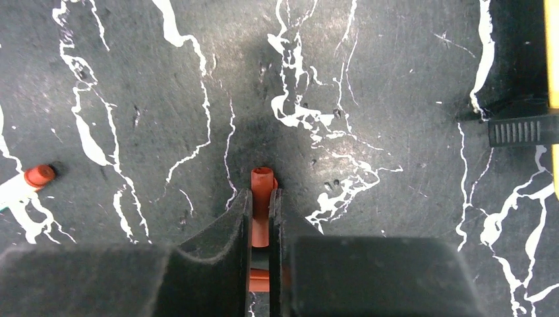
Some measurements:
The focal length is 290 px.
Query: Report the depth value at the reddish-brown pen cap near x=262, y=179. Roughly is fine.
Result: The depth is 14 centimetres.
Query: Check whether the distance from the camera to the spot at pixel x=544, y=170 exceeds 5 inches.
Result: Yep.
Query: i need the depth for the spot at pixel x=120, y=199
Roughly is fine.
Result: 15 centimetres, roughly.
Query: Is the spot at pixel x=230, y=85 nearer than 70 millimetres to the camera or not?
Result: Nope.
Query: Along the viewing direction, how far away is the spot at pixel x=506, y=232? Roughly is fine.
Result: Maybe 17 centimetres.
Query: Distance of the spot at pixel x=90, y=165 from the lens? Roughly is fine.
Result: 15 centimetres.
